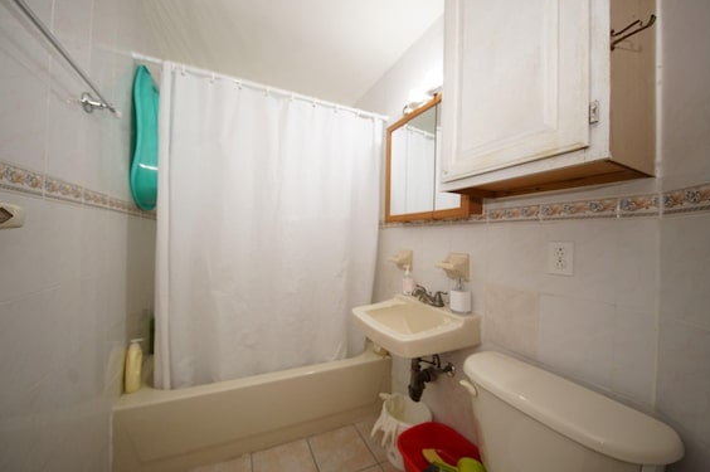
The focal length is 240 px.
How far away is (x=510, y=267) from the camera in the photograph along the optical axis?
90 centimetres

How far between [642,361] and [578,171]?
0.49 metres

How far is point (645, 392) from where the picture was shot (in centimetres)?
63

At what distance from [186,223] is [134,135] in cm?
54

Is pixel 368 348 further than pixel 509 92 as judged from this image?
Yes

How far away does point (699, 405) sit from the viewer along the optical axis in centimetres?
55

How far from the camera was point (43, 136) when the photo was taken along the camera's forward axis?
572mm

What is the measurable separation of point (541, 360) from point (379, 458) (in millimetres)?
931

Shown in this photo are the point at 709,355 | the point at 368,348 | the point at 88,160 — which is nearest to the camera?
the point at 709,355

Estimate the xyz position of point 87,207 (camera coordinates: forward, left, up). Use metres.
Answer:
(0.77, 0.95, 0.10)

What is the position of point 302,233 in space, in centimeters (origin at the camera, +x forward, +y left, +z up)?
(133, 31, 1)

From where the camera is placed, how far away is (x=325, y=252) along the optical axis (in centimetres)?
140

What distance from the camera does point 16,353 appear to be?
497 millimetres

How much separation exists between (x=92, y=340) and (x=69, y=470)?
376 millimetres

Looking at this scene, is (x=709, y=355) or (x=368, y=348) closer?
(x=709, y=355)

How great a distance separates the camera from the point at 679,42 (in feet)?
1.98

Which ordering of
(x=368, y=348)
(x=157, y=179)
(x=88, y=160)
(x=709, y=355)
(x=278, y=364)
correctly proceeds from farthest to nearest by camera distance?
1. (x=368, y=348)
2. (x=278, y=364)
3. (x=157, y=179)
4. (x=88, y=160)
5. (x=709, y=355)

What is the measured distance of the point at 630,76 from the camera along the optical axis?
57 cm

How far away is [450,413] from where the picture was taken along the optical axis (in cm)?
110

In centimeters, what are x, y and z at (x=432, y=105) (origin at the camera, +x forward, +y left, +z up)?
(119, -36, 64)

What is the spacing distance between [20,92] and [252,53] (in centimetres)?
125

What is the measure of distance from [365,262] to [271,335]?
2.27 feet

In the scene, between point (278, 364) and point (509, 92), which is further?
point (278, 364)
